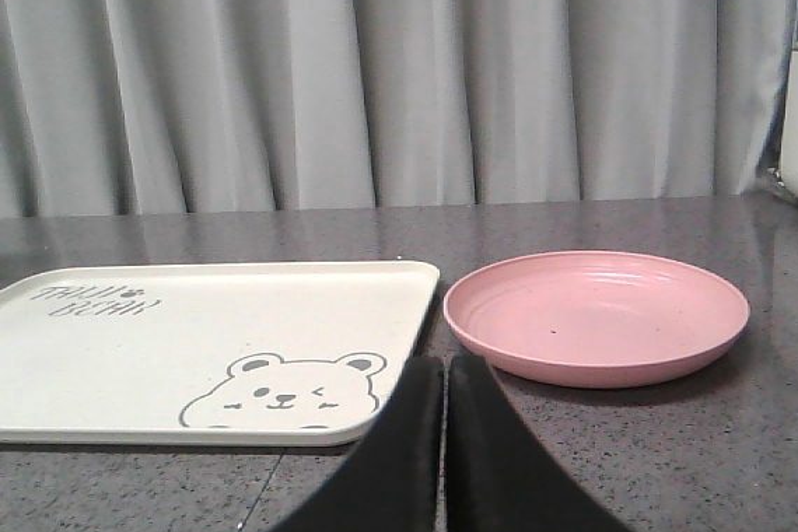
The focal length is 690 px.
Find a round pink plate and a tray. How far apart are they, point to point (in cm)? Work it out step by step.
Round pink plate: pixel (557, 318), depth ≈ 49.6 cm
Tray: pixel (228, 353), depth ≈ 47.9 cm
Difference across the image ≈ 23.1 cm
Depth difference = 49.6 - 47.9 = 1.7 cm
Distance = √(difference across the image² + depth difference²) = √(23.1² + 1.7²) = 23.2 cm
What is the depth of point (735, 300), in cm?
45.8
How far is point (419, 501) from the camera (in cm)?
7.4
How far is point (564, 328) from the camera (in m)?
0.480
